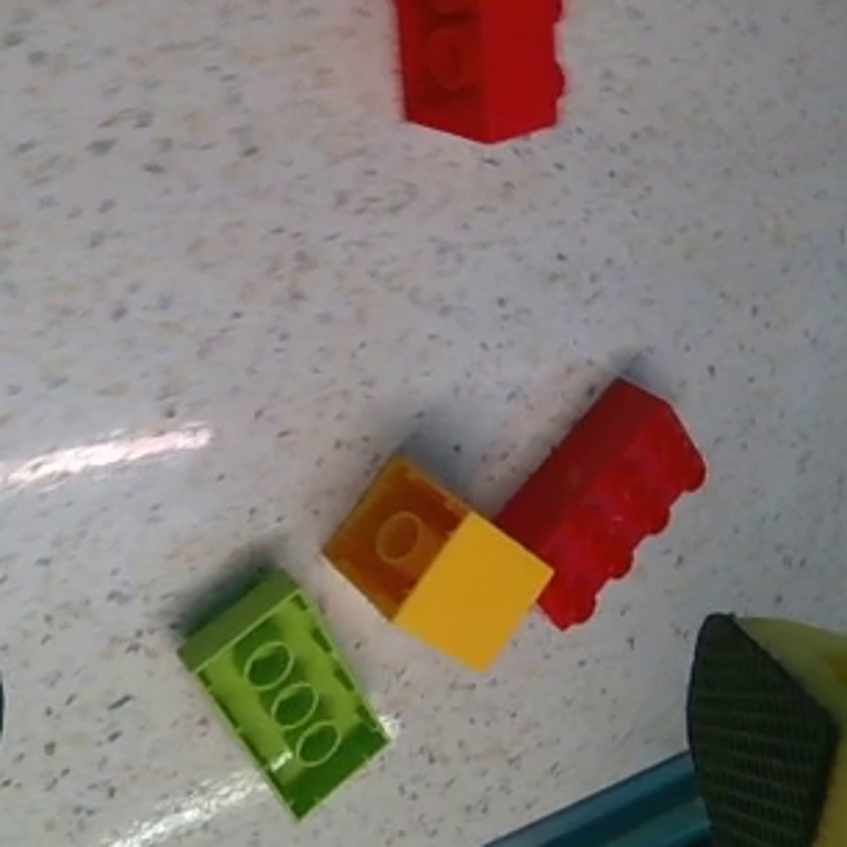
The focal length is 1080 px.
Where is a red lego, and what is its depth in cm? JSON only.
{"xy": [480, 9], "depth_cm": 20.8}
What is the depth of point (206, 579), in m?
0.252
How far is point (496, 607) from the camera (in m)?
0.260
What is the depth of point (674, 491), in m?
0.300
